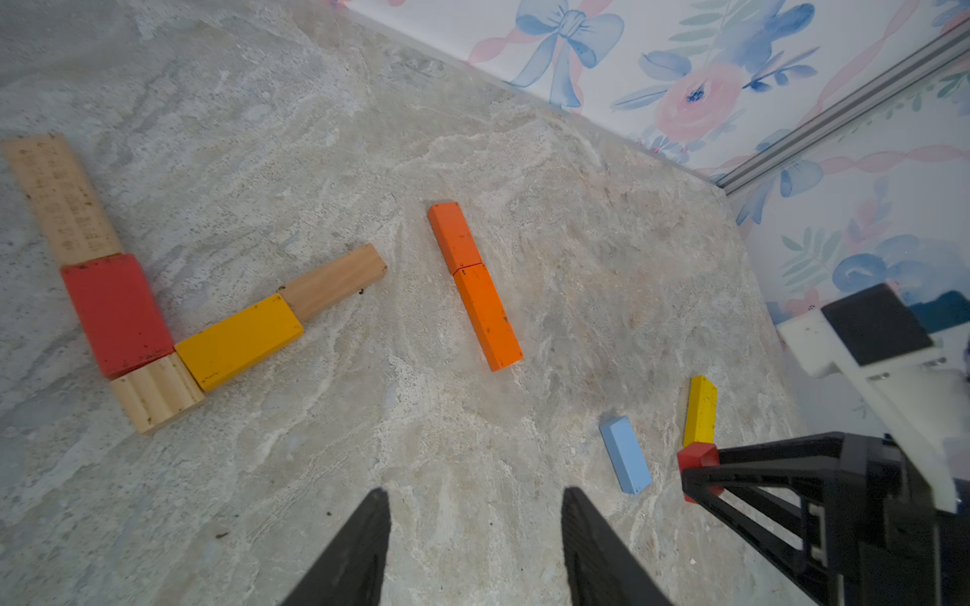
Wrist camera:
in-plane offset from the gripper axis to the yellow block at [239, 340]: 0.143 meters to the left; 0.020 meters down
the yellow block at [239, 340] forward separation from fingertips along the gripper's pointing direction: 0.112 meters
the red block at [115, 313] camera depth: 0.181 meters
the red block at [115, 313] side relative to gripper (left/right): left
